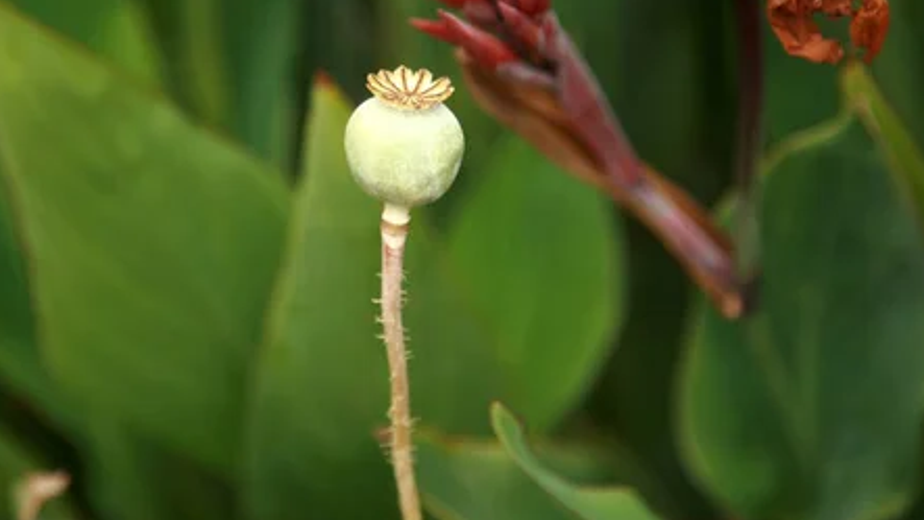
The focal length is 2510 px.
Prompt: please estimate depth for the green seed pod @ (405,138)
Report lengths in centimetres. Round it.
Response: 63 cm

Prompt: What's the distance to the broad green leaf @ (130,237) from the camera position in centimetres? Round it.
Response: 92 cm

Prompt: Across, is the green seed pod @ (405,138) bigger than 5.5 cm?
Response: No

